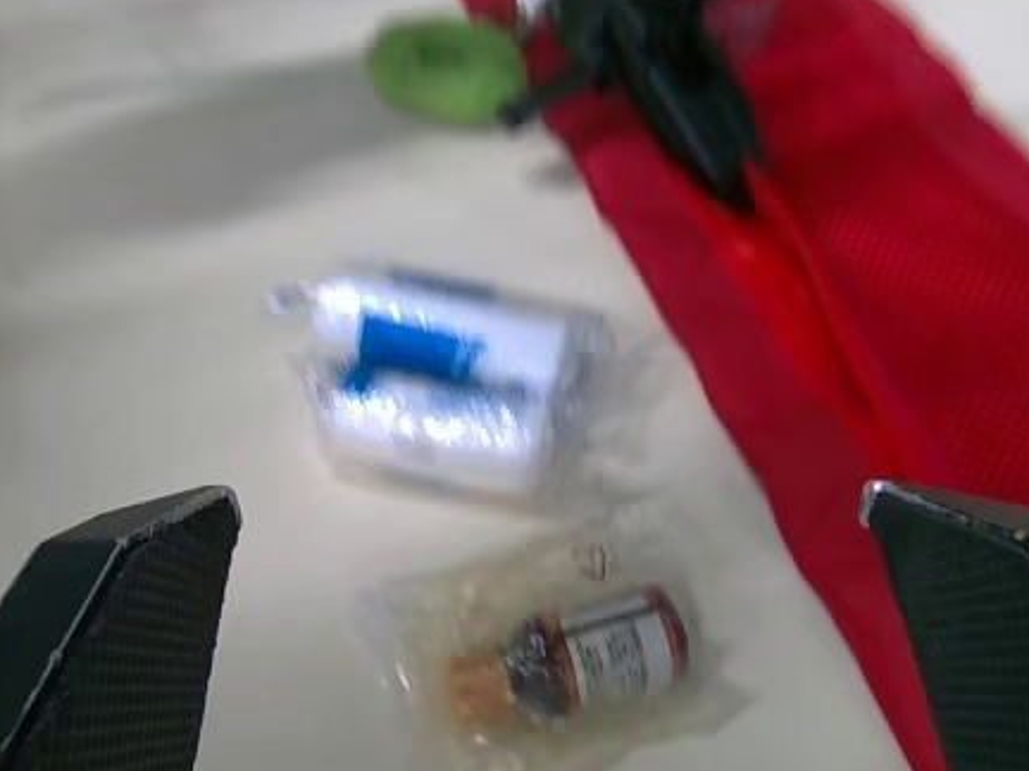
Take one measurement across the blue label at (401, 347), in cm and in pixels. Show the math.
True span ≈ 3.7 cm
Endpoints: (361, 338), (475, 364)
Apparent span = √((475 - 361)² + (364 - 338)²) = 117 px
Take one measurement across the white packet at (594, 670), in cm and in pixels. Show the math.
True span ≈ 8.9 cm
Endpoints: (404, 734), (704, 634)
Apparent span = √((704 - 404)² + (734 - 634)²) = 316 px
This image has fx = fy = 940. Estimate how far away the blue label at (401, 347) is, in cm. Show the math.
Depth = focal length · true span / apparent span = 940 · 3.7 / 117 = 29.7 cm
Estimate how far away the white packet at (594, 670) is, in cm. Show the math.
Depth = focal length · true span / apparent span = 940 · 8.9 / 316 = 26.5 cm
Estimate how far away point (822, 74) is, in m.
0.41
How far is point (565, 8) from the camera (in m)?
0.35
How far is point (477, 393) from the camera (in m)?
0.29
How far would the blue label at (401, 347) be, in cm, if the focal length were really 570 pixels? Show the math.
Depth = focal length · true span / apparent span = 570 · 3.7 / 117 = 18.0 cm
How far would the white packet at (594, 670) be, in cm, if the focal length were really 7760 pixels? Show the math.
Depth = focal length · true span / apparent span = 7760 · 8.9 / 316 = 218.6 cm
